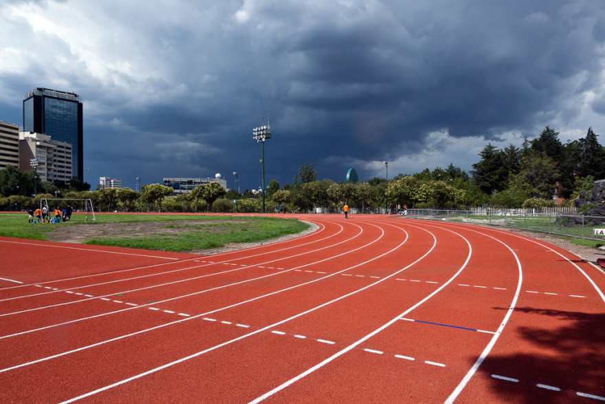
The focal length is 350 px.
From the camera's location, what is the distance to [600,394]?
3619 millimetres

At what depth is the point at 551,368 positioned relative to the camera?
4227 millimetres

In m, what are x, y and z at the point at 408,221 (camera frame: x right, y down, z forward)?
(10.08, 1.84, 33.16)

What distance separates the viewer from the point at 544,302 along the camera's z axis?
7.11m

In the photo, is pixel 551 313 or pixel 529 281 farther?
pixel 529 281

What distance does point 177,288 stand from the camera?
8547 mm

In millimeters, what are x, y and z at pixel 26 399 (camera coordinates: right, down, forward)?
(-2875, 2055, 3615)

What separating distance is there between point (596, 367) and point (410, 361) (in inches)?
86.1

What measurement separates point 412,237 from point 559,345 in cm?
1503

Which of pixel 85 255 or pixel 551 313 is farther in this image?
pixel 85 255

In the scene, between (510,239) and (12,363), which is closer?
(12,363)

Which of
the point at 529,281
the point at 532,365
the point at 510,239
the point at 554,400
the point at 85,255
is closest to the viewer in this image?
the point at 554,400

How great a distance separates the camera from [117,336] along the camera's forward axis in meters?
5.37

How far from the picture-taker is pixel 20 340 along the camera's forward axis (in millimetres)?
5242

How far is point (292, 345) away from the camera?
16.4 ft

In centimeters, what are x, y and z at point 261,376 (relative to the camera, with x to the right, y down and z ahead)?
(-48, 204, 408)

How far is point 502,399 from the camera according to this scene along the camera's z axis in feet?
11.7

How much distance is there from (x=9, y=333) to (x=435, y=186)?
1672 inches

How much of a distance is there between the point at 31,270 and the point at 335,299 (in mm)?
9916

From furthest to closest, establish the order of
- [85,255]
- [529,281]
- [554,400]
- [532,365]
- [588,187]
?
[588,187], [85,255], [529,281], [532,365], [554,400]

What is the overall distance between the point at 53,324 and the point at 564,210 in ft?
141

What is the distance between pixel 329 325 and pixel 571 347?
3.45 meters

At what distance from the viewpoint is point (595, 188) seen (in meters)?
24.0
